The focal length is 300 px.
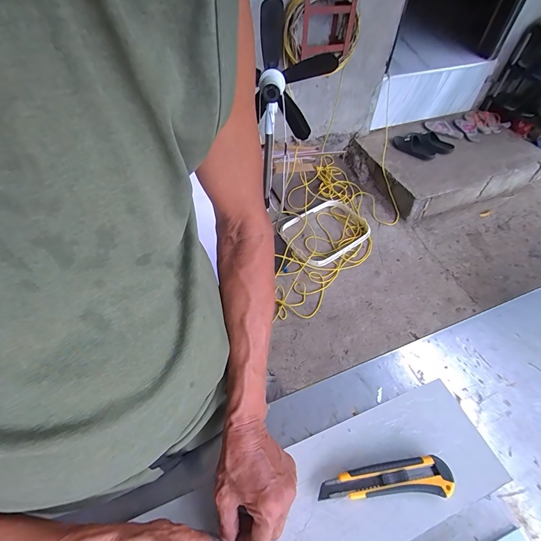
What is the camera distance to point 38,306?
188 mm

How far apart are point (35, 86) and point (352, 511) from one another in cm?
47.9

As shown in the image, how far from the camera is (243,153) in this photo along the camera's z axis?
0.278 m

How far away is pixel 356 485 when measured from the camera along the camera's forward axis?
0.369m

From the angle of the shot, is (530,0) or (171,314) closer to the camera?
(171,314)

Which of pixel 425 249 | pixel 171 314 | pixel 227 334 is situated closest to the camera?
pixel 171 314

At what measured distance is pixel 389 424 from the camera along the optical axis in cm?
42.2

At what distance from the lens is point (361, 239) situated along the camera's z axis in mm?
1624

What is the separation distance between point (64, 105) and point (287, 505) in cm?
38.1

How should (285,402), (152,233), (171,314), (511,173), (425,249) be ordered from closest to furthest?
1. (152,233)
2. (171,314)
3. (285,402)
4. (425,249)
5. (511,173)

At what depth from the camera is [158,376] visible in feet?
0.814

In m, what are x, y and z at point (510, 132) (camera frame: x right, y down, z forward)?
(1.583, -0.910, 2.007)

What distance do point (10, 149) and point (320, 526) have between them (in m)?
0.452

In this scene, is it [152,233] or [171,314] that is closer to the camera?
[152,233]

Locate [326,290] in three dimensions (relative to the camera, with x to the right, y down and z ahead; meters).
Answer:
(0.265, 0.093, 1.449)

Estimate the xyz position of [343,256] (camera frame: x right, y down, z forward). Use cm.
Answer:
(37.9, -7.4, 157.6)

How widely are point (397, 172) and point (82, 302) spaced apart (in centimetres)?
177.4

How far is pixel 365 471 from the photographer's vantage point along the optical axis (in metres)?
0.377

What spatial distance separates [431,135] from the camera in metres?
1.949

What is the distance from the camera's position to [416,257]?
5.258 feet

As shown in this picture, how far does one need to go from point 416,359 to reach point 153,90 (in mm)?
491

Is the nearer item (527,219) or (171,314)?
(171,314)

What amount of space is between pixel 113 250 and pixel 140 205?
1.44 inches
